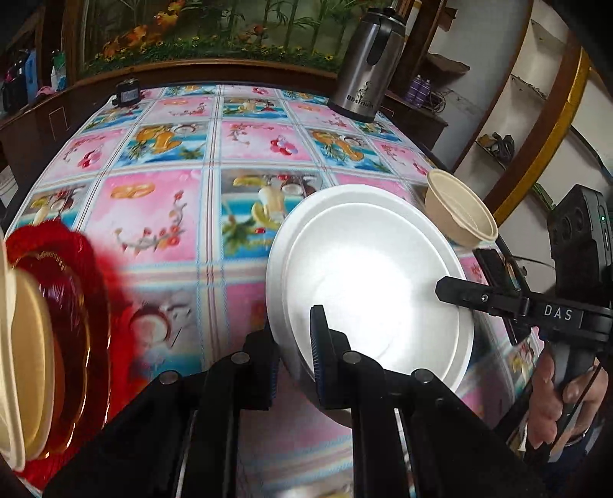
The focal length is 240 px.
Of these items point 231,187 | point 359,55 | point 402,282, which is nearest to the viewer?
point 402,282

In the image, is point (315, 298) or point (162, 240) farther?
point (162, 240)

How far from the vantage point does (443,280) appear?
0.148 m

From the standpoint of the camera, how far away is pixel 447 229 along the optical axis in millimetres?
273

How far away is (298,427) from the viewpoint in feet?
0.397

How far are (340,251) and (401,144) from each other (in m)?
0.469

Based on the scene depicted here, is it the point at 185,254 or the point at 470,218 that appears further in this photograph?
the point at 470,218

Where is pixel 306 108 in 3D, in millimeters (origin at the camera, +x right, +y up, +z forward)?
(27, 321, 463)

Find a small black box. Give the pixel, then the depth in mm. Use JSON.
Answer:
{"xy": [128, 92], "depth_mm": 322}

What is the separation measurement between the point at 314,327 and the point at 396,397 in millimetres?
46

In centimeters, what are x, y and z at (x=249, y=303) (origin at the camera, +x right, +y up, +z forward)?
(-3.3, -3.9, 16.9)

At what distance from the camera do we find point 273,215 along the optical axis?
230 millimetres

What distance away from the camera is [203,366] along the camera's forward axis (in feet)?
0.436

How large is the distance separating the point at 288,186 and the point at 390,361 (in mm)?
207

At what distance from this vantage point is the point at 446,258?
15.5 cm

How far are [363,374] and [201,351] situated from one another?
115mm

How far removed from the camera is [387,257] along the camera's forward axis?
16.7 cm

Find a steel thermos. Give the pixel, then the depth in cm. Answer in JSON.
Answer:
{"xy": [370, 63], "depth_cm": 36.8}

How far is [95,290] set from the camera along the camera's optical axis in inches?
4.10

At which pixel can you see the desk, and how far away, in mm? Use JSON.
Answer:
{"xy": [153, 214], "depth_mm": 196}
